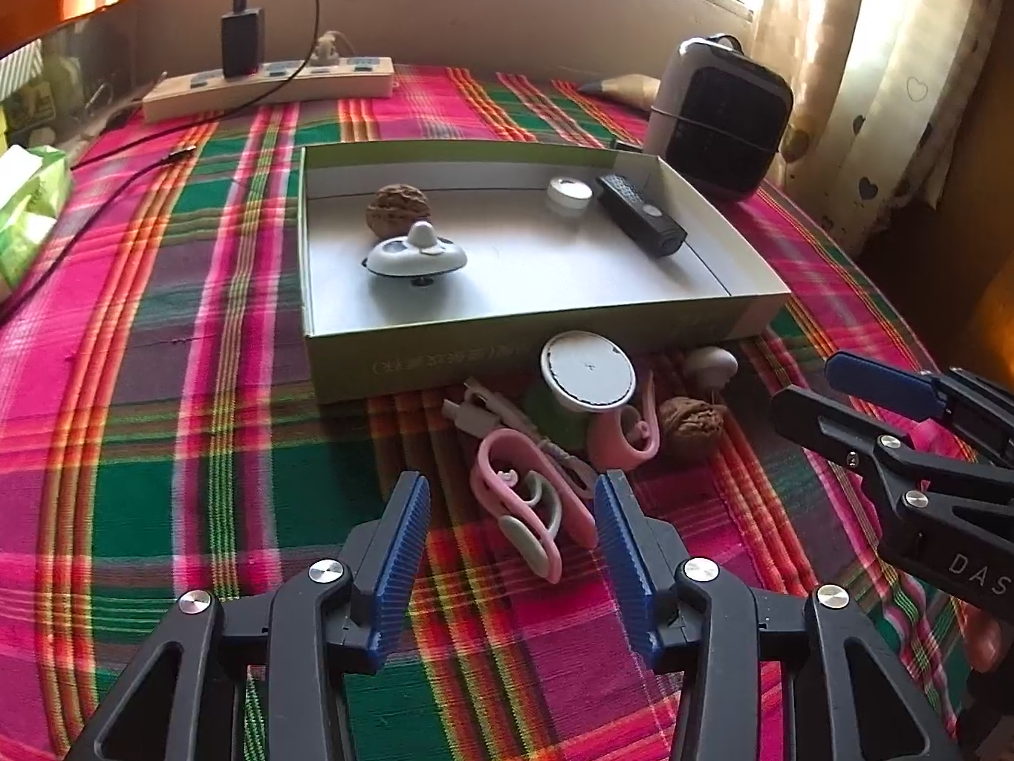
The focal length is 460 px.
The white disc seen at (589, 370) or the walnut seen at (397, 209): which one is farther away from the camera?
The walnut.

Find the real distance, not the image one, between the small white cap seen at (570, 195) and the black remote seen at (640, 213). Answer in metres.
0.043 metres.

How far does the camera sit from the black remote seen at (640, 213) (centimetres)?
25.6 centimetres.

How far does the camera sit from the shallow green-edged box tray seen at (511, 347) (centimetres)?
16.4 centimetres.

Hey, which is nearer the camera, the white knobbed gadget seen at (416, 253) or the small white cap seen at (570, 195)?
The white knobbed gadget.

